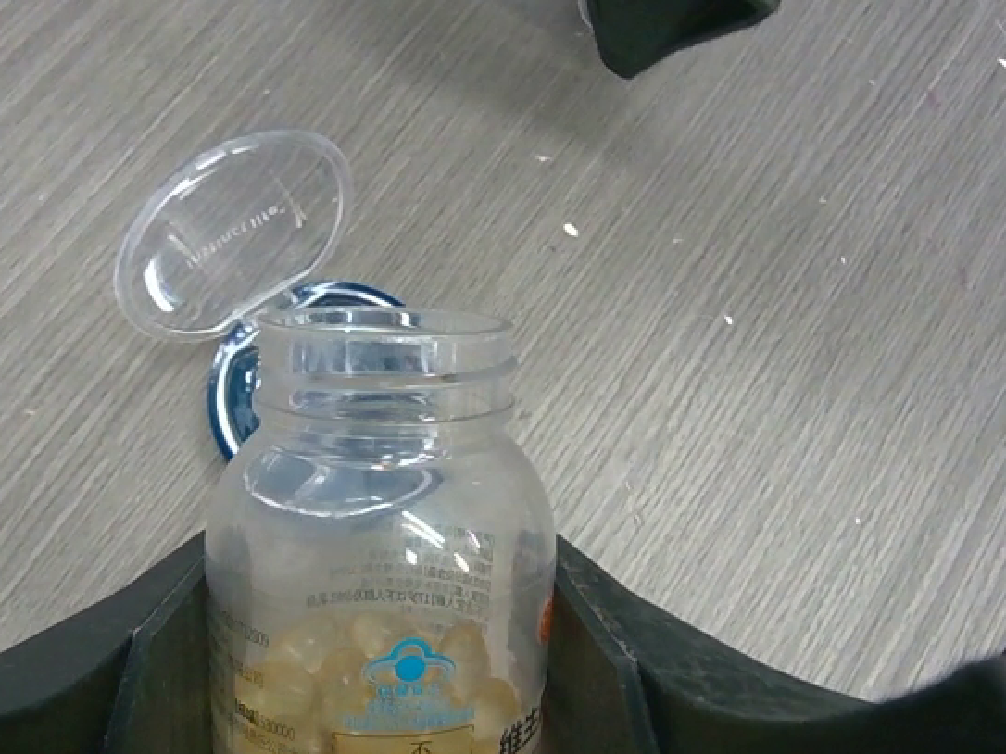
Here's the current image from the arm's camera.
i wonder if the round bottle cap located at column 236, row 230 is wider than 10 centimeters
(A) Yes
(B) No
(B) No

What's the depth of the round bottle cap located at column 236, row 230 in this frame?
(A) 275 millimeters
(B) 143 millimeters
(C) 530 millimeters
(A) 275 millimeters

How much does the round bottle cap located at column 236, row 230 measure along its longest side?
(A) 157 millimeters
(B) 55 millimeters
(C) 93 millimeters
(C) 93 millimeters

